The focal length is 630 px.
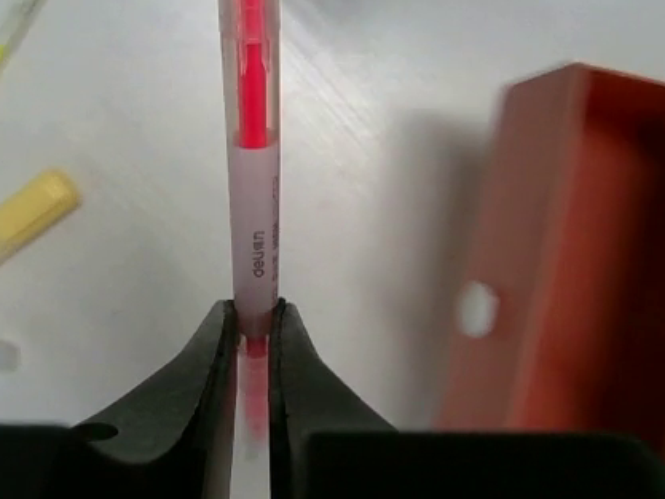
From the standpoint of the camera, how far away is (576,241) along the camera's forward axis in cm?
28.2

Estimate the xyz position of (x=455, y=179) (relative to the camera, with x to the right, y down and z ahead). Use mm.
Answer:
(68, -39, 354)

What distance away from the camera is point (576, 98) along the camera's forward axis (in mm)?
211

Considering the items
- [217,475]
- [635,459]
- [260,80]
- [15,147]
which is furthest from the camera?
[15,147]

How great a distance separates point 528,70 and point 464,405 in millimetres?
196

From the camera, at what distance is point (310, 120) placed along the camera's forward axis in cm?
33.9

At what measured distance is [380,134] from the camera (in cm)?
34.5

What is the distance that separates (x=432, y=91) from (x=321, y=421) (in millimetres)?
292

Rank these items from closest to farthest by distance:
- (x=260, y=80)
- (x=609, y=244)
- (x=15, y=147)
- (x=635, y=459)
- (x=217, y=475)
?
(x=635, y=459), (x=217, y=475), (x=260, y=80), (x=609, y=244), (x=15, y=147)

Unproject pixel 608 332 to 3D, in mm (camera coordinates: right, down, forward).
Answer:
(124, 37, 290)

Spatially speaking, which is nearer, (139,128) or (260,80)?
(260,80)

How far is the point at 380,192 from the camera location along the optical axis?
35.0 cm

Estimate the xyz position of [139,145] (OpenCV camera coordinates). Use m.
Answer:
(-0.104, -0.056, 0.330)

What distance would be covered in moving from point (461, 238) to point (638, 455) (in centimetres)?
33.0

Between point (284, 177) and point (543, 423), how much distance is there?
6.98 inches

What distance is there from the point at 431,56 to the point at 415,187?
7.1 cm

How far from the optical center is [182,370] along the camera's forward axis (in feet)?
0.323

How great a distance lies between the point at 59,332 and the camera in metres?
0.338

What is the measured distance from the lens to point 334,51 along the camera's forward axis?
0.336m

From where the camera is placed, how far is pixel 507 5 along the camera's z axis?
345mm

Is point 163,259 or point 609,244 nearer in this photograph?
point 609,244

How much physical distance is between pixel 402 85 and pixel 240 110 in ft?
0.812

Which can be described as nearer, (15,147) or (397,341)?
(15,147)
